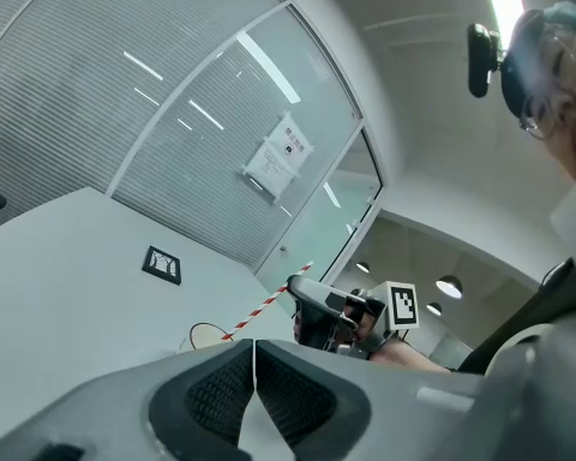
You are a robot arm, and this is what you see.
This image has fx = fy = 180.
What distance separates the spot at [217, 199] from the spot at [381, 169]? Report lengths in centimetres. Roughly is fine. 185
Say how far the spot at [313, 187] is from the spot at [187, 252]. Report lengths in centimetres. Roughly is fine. 107
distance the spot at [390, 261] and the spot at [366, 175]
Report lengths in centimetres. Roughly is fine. 437
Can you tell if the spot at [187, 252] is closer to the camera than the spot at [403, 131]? Yes
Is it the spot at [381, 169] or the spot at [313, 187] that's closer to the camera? spot at [313, 187]
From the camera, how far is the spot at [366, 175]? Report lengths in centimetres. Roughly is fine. 202
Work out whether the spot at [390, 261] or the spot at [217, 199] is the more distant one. spot at [390, 261]
